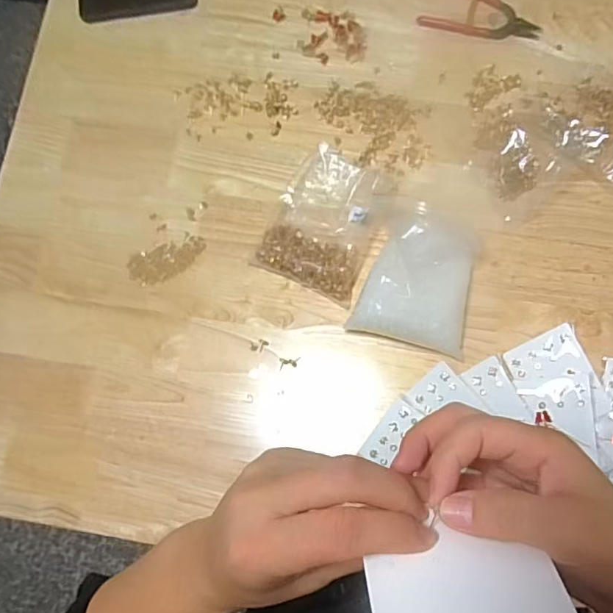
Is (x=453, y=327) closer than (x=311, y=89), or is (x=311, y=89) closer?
(x=453, y=327)

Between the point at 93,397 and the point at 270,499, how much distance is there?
521mm

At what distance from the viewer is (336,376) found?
0.625 metres

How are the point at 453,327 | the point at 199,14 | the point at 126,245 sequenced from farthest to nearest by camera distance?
1. the point at 199,14
2. the point at 126,245
3. the point at 453,327

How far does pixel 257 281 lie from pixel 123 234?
0.188 meters

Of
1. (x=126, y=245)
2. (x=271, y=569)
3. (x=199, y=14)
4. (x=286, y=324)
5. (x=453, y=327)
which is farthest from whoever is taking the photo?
(x=199, y=14)

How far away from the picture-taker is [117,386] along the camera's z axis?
0.663 m

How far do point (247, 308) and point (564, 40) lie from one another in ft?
1.709

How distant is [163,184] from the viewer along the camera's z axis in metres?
0.733

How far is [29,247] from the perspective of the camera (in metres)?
0.746

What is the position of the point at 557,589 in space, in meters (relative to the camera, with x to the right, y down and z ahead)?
(0.100, 0.113, 0.187)

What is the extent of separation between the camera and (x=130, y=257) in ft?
2.316

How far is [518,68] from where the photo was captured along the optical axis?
2.222 feet

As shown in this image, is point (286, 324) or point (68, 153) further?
point (68, 153)

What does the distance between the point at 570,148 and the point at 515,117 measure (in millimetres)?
81

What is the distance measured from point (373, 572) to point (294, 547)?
0.034 m

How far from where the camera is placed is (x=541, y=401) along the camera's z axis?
20.78 inches

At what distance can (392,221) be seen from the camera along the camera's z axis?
652 mm

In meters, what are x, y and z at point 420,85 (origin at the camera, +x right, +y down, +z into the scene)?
(0.148, -0.274, 0.701)

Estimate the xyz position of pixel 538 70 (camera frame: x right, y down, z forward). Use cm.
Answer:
(29.2, -29.1, 67.4)

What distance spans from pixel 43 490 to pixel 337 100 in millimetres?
593

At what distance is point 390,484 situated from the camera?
20.1 cm
